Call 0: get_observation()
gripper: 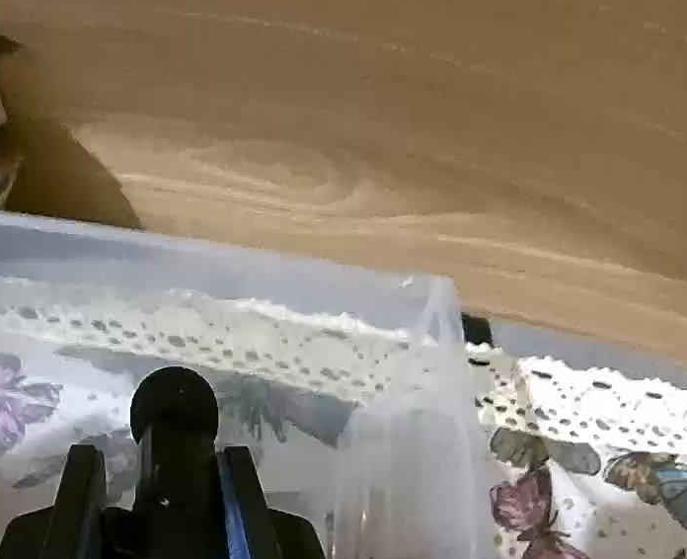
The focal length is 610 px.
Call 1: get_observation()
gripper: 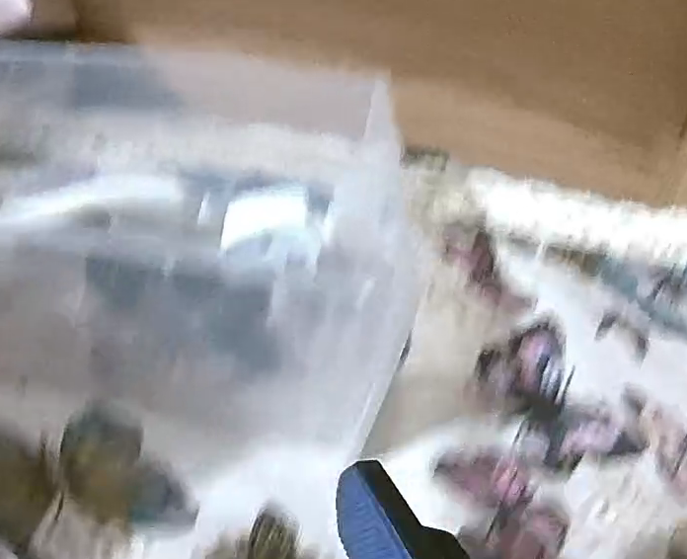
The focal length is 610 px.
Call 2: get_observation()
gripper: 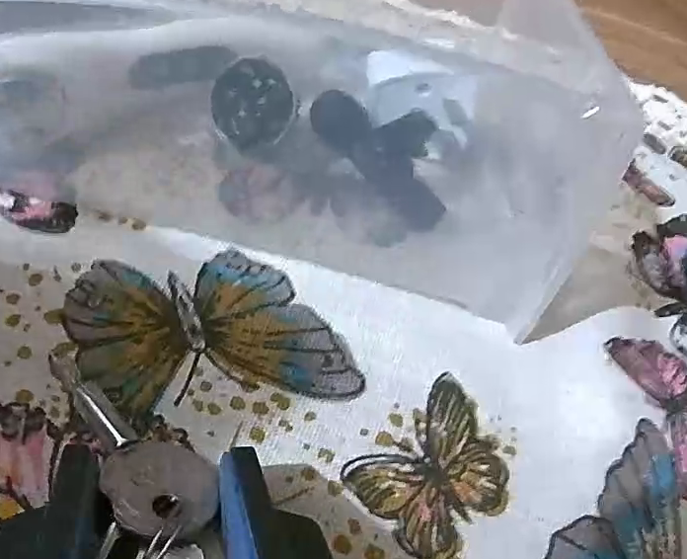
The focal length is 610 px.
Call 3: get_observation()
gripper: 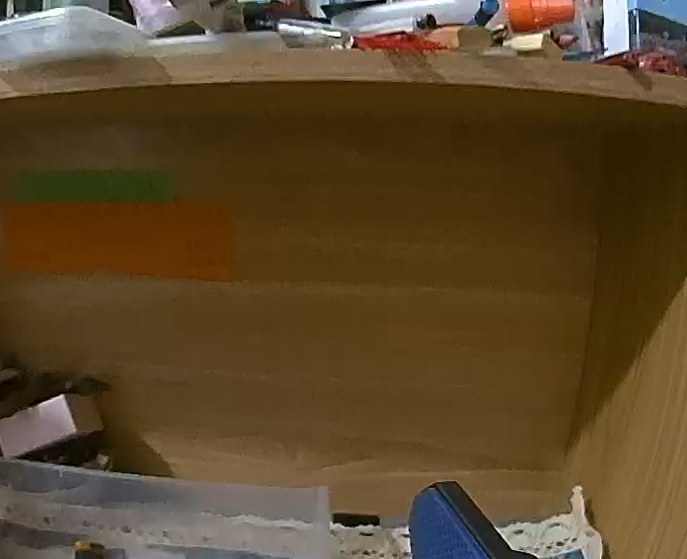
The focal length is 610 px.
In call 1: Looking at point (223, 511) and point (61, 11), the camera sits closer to point (223, 511).
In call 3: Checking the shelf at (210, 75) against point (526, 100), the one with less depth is the shelf at (210, 75).
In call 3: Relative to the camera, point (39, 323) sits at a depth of 492 mm.
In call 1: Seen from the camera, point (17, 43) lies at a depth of 321 mm.
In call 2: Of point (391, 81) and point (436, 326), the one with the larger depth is point (436, 326).
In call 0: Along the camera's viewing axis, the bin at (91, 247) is 180 mm out.
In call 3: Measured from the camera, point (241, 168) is 477 mm away.
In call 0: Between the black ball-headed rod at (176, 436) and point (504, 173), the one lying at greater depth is point (504, 173).
